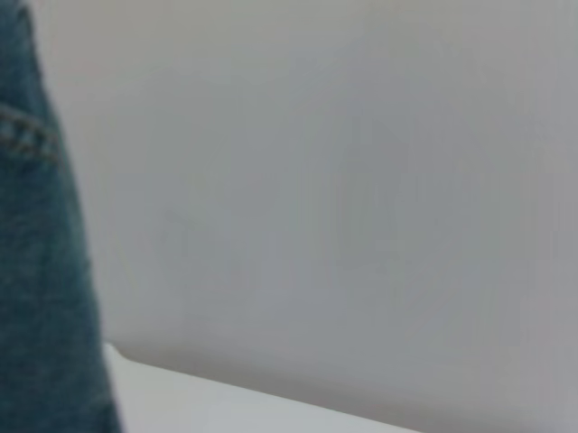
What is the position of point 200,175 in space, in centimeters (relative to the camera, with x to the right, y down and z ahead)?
(-6.9, -3.1, 39.8)

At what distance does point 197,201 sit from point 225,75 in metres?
0.094

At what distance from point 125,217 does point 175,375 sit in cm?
12.9

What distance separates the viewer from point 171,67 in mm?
390

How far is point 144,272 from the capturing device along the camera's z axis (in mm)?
438

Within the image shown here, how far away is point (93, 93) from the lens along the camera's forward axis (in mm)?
424

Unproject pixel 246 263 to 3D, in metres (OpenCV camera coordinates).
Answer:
(-0.036, 0.034, 0.400)

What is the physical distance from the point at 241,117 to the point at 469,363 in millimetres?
219

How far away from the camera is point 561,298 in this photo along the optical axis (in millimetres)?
314

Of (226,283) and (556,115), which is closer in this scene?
(556,115)

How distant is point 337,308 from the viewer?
1.237ft

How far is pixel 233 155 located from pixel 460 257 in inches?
6.55

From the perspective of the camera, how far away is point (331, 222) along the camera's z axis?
0.364m

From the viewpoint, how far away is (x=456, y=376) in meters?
0.352

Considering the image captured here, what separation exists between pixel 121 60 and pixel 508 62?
0.269 metres

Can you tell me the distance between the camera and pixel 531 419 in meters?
0.338

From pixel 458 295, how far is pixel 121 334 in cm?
28.1

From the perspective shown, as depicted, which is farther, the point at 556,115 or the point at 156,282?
the point at 156,282

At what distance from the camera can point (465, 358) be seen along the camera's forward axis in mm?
346

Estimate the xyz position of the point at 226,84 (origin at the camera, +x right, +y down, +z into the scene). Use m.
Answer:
(-0.047, -0.091, 0.374)
